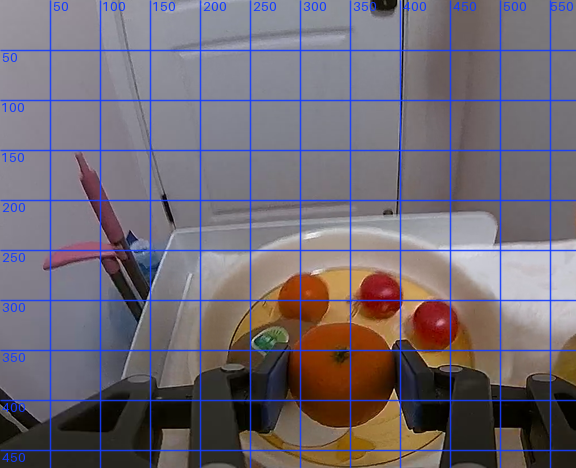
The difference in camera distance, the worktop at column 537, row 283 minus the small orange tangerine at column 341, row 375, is 17.9cm.
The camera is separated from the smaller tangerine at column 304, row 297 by 27.7cm.
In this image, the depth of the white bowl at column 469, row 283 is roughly 27.5cm.
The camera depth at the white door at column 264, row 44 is 106.2cm.
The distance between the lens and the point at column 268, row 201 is 137.8cm.
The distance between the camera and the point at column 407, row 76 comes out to 108.9cm.
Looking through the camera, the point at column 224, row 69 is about 111.1cm away.
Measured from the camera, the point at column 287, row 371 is 13.1cm away.
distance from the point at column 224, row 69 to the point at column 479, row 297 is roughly 103.2cm
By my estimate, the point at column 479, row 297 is 26.4cm from the camera.
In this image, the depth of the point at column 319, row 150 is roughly 125.5cm.
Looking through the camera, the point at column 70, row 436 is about 6.7cm away.
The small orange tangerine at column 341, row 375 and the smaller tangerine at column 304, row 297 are 15.4cm apart.
